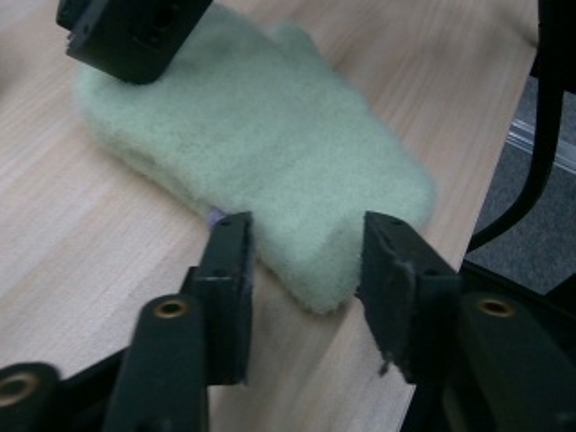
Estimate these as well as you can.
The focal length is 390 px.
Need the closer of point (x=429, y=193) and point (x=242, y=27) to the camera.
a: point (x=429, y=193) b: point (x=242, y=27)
a
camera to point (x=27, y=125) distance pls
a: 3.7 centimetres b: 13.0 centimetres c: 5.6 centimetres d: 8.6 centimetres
b
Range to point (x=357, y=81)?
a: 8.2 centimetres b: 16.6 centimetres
b
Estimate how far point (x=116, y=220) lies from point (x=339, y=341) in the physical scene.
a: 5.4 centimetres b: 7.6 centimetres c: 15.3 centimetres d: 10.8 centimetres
b
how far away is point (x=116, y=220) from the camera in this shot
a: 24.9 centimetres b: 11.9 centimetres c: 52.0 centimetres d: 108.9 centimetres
b
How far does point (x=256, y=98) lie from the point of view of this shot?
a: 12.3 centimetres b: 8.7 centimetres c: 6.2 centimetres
a
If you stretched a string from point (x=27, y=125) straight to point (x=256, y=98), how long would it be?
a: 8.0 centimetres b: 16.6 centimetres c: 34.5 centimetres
a
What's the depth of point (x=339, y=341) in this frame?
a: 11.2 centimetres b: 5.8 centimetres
a
